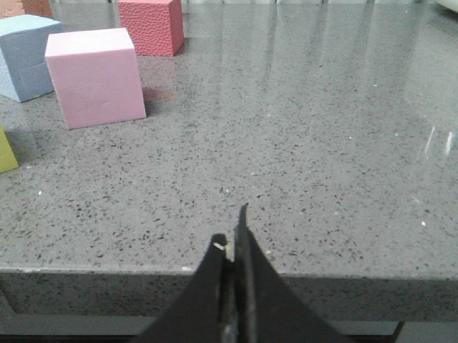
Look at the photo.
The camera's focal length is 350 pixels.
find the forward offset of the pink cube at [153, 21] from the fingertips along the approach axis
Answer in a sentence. Looking down the gripper's axis, the fingertips are behind the pink cube at [153, 21] by 34.2 centimeters.
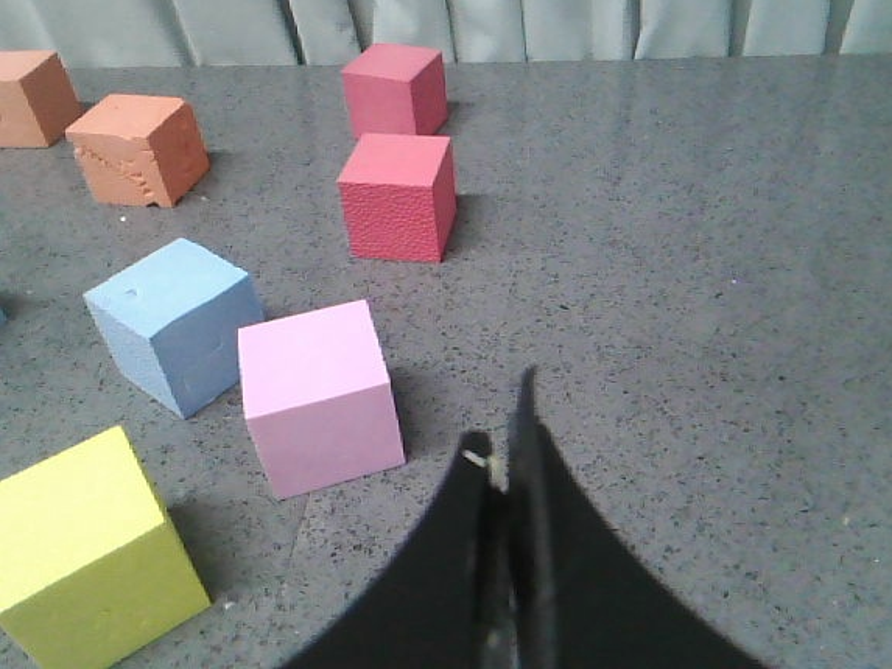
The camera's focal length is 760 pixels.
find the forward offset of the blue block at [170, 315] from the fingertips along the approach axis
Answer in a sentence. Looking down the gripper's axis, the fingertips are behind the blue block at [170, 315] by 25.0 centimeters.
